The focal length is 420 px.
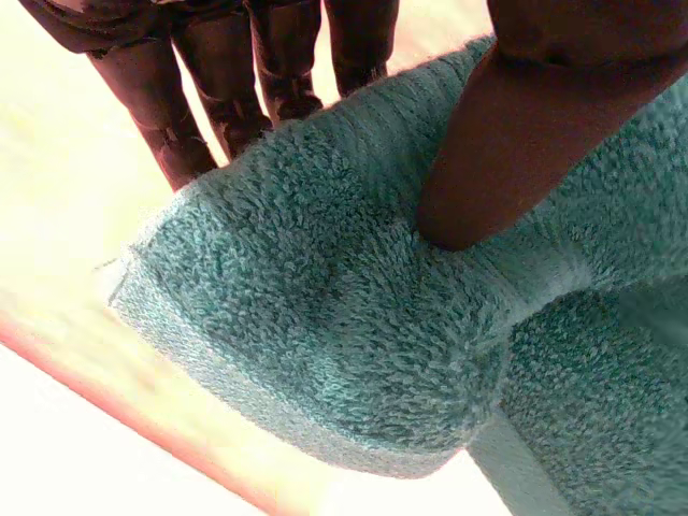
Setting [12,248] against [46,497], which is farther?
[12,248]

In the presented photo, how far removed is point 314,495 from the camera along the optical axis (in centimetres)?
57.5

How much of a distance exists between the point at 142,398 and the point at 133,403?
1.2 cm

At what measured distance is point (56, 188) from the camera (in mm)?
496

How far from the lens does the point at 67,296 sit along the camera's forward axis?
1.664ft

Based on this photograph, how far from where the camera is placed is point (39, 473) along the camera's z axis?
1.295 ft

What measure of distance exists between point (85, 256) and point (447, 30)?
1.778 feet

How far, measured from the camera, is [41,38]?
481 millimetres

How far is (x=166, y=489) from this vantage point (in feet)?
1.542

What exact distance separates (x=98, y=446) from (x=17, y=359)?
0.484 feet

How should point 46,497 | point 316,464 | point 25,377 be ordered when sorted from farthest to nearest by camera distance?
point 316,464, point 25,377, point 46,497

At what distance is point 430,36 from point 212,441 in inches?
23.75

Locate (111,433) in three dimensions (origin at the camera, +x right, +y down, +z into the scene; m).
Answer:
(-0.271, 0.200, 0.486)

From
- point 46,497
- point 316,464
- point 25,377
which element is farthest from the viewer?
point 316,464

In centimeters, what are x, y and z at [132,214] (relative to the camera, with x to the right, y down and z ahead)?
(-25.8, -5.7, 51.1)

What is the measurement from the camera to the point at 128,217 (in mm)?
511

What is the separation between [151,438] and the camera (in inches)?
21.01

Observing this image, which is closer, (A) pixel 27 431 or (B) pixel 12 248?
(A) pixel 27 431

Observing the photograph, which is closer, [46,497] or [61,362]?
[46,497]

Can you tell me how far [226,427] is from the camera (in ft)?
1.803

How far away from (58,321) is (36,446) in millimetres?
150

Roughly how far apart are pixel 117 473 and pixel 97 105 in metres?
0.417

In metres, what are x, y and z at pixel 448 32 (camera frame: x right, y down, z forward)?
(0.137, -0.303, 0.554)
